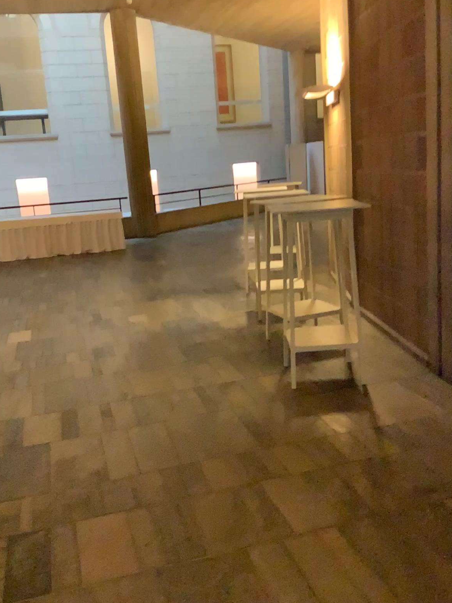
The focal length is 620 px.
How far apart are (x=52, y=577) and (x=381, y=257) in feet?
11.6

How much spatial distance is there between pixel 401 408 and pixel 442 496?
37.6 inches

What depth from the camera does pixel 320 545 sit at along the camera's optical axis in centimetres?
243

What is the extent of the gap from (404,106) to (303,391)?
82.8 inches

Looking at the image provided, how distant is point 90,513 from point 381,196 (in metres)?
3.30

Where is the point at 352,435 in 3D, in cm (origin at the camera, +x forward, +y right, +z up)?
(334, 68, -71)

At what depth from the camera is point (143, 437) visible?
3494mm

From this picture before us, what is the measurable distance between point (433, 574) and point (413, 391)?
175 centimetres

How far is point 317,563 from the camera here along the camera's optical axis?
233cm

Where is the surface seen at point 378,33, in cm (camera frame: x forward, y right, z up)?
(470, 117, 205)

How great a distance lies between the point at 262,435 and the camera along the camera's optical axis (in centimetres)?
342

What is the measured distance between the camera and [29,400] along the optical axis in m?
4.17

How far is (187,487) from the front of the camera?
293cm

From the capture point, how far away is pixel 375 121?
16.1ft

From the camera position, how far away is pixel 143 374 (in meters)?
4.57

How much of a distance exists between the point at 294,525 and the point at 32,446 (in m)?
1.63

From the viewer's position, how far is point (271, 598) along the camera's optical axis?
216 centimetres

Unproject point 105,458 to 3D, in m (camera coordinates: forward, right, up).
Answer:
(3.27, -0.64, -0.83)
